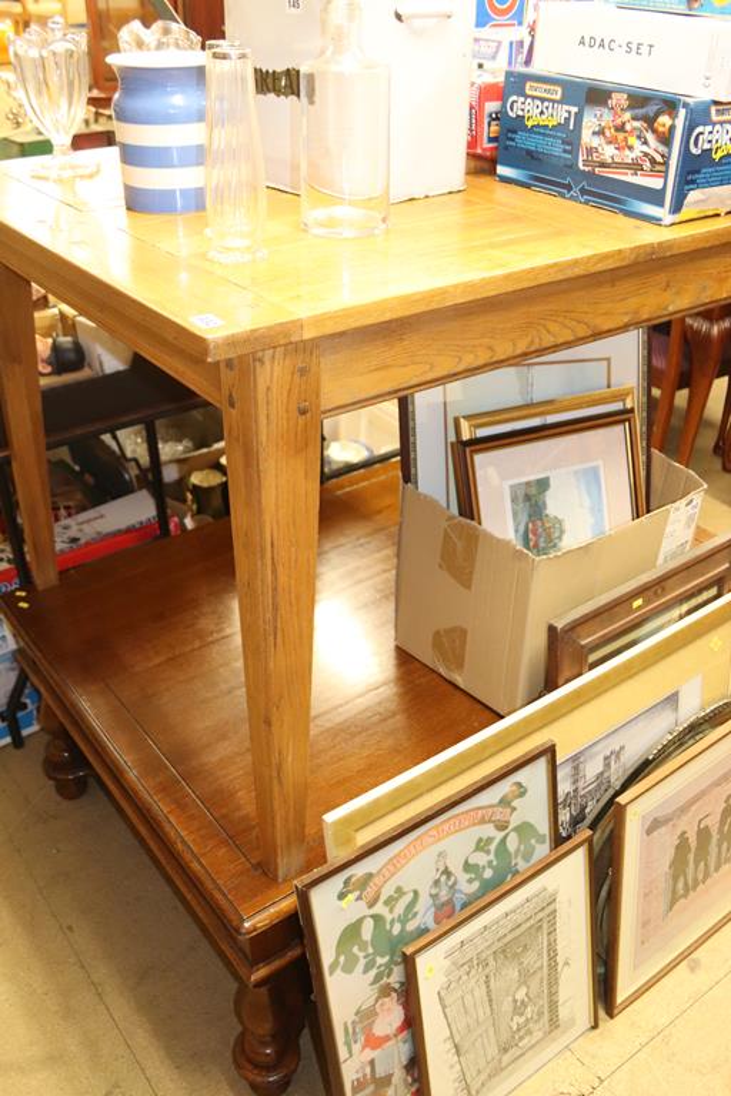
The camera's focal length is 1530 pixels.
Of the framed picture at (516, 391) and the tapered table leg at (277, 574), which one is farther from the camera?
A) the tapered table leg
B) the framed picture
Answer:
B) the framed picture
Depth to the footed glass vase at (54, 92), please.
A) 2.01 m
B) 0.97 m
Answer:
A) 2.01 m
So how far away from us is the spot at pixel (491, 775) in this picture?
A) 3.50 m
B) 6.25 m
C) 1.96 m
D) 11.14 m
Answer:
C) 1.96 m
